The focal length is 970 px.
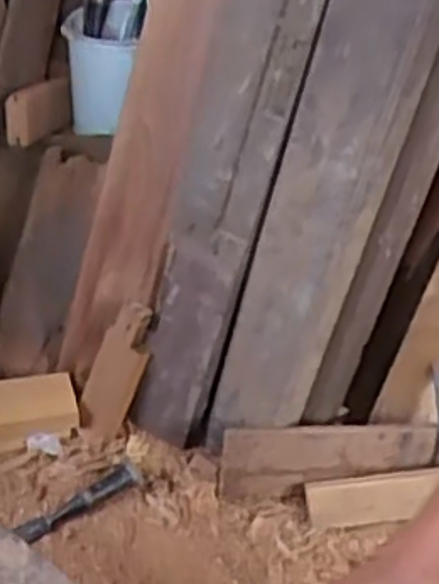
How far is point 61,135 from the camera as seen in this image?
1.533m

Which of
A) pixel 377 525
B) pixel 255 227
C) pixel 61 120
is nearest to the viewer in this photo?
pixel 255 227

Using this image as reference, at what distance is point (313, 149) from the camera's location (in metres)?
1.214

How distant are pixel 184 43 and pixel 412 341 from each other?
20.68 inches

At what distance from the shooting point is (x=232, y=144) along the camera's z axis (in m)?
1.262

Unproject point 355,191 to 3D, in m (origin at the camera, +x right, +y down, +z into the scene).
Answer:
(0.163, -0.121, 1.223)

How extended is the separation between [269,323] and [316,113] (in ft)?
1.000

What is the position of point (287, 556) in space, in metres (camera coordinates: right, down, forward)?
(0.098, 0.380, 1.383)

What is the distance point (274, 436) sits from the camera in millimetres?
1393

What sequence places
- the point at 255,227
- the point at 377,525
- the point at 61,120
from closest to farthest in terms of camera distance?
1. the point at 255,227
2. the point at 377,525
3. the point at 61,120

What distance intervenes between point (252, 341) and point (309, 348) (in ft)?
0.269

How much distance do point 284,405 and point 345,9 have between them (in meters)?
0.550

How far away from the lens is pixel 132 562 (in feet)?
4.383

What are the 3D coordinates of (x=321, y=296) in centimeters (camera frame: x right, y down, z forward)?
(13.1, 0.7, 128.7)

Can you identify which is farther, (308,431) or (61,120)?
(61,120)

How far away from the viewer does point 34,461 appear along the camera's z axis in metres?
1.410

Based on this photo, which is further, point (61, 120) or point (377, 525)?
point (61, 120)

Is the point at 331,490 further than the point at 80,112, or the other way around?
the point at 80,112

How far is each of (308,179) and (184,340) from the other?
1.064 ft

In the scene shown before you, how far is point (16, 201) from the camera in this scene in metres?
1.522

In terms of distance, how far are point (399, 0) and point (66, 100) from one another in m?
0.607

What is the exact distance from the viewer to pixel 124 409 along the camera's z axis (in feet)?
4.776

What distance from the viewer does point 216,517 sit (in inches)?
55.28
